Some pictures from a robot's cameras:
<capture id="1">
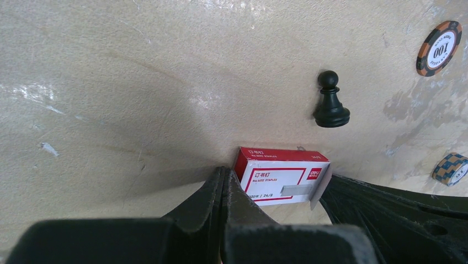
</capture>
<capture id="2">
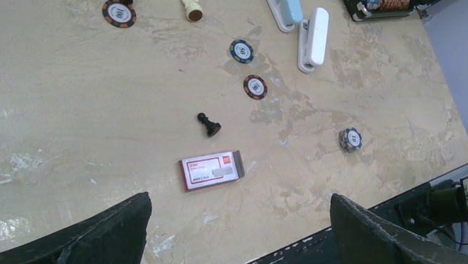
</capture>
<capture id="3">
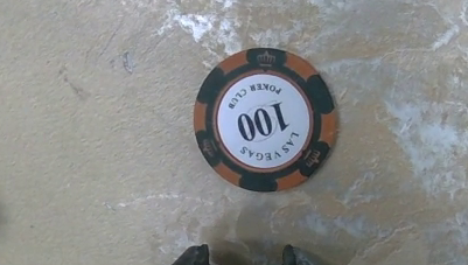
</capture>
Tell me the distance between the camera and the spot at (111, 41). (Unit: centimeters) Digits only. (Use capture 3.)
15.2
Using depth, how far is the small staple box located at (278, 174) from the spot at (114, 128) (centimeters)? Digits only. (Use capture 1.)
9.6
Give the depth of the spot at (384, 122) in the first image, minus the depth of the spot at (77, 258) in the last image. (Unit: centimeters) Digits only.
3.0
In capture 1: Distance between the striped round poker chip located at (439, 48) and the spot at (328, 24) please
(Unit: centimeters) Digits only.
10.8
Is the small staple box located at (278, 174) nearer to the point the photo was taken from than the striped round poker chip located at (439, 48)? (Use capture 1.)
Yep.
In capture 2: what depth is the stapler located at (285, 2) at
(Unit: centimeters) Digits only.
50.0
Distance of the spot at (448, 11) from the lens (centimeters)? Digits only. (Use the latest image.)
12.9
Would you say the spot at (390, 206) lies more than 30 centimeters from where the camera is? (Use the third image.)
Nope.
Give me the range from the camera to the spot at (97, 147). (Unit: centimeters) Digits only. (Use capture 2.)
34.3
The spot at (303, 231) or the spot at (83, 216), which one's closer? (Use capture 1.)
spot at (303, 231)
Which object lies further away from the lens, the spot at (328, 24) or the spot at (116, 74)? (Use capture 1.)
spot at (328, 24)
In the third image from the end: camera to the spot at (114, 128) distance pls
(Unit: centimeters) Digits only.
11.1
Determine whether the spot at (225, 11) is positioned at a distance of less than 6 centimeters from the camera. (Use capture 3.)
Nope.
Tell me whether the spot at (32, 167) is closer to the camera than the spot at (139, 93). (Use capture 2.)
Yep.
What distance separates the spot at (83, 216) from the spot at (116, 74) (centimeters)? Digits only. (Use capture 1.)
8.2
